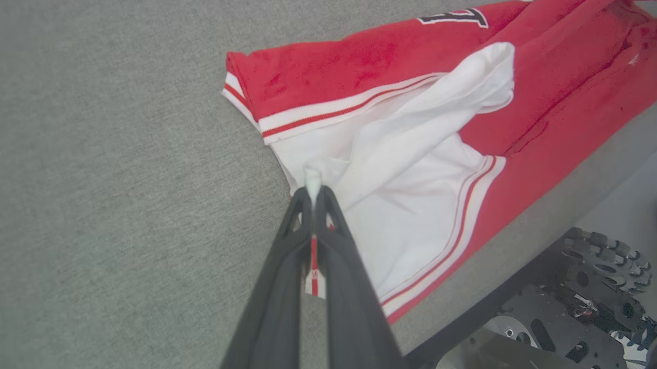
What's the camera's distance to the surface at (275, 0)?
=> The depth at the surface at (275, 0) is 21.1 cm.
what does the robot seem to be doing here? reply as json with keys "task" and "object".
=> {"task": "handling or folding clothing", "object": "red and white fabric"}
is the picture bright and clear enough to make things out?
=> yes, it's evenly lit and mostly clear, though a bit hazy and washed out.
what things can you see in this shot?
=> a red and white striped garment, a grey surface, dark gripper fingers, and some black and metal machinery in the corner.
